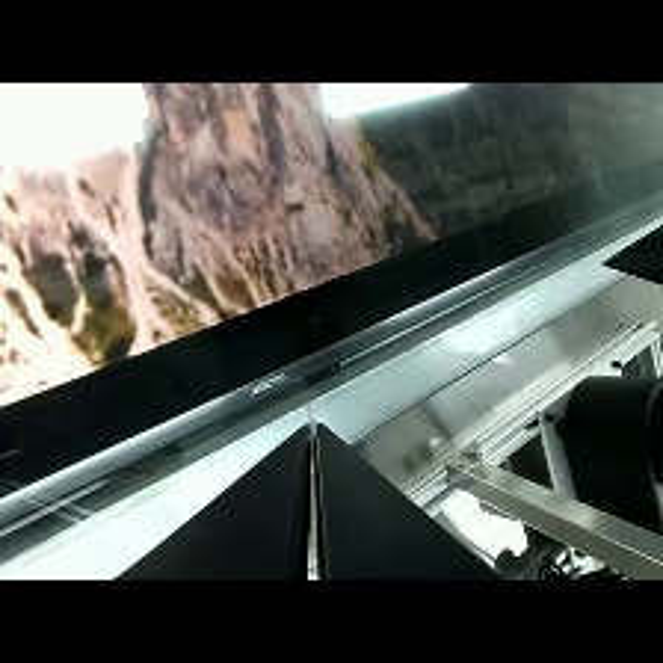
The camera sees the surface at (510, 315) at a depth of 58.4 cm.
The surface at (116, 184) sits 39.0 cm from the camera.
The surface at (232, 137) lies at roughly 43.9 cm from the camera.
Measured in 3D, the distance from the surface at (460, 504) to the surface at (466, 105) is 32.1 cm.
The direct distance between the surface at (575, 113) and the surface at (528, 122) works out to 8.3 cm.
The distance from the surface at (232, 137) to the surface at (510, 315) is 27.7 cm.
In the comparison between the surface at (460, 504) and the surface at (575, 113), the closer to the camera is the surface at (460, 504).
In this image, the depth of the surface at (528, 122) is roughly 63.8 cm.
